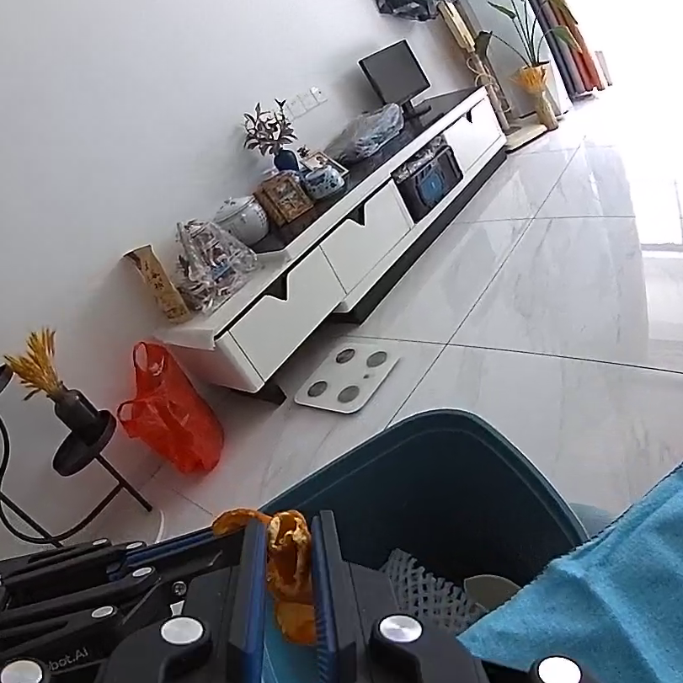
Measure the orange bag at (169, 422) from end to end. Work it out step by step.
Real size ≈ 38.7 cm
Edges: (135, 375), (206, 472)
Size in pixels = sqrt((206 - 135)^2 + (472 - 375)^2) = 120 px
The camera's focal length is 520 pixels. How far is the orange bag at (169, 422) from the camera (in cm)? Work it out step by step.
Depth = focal length * real size / size in pixels = 520 * 38.7 / 120 = 167.7 cm
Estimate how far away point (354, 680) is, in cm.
6.9
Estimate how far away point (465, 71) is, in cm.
251.8
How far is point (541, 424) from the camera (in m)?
1.11
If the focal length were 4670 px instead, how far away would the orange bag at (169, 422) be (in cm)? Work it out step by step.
Depth = focal length * real size / size in pixels = 4670 * 38.7 / 120 = 1506.1 cm
